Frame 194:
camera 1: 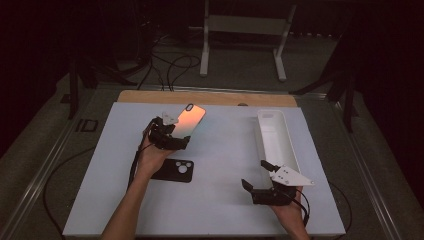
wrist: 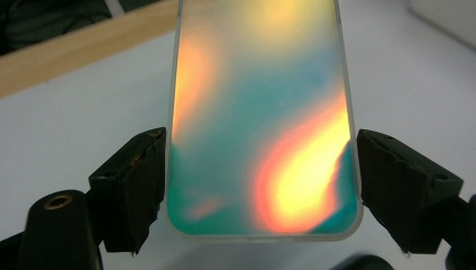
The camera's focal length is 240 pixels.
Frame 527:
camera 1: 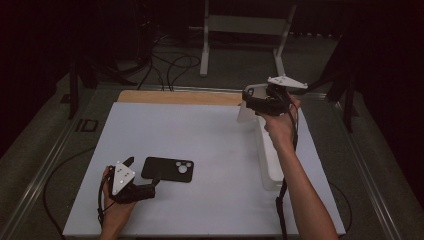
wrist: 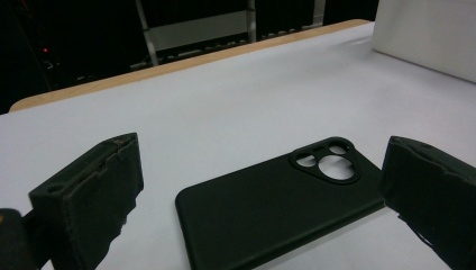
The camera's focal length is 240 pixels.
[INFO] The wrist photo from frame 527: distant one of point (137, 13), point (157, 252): point (137, 13)
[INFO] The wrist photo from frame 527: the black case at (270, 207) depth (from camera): 18.0 cm
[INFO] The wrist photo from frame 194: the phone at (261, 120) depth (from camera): 8.5 cm
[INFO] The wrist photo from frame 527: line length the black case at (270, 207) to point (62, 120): 29.3 cm
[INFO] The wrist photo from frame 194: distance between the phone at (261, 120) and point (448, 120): 21.2 cm
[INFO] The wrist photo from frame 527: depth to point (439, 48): 33.6 cm
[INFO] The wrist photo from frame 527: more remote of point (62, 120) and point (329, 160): point (62, 120)
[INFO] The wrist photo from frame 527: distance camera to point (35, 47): 112.2 cm
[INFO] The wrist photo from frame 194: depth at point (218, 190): 8.1 cm
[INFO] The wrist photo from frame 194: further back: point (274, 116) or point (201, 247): point (201, 247)
